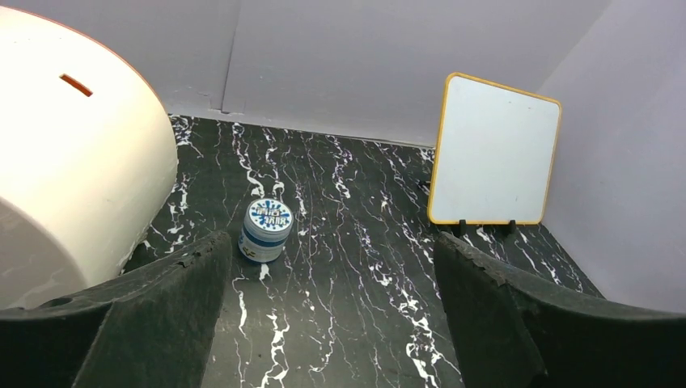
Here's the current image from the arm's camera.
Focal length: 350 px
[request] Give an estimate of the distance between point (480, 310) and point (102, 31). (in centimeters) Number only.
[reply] 69
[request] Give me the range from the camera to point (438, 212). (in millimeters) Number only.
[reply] 652
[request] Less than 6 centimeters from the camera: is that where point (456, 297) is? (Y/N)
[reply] N
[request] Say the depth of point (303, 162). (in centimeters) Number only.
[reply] 70
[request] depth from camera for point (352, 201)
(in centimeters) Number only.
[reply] 66
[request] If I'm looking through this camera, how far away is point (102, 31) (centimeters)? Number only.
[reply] 56
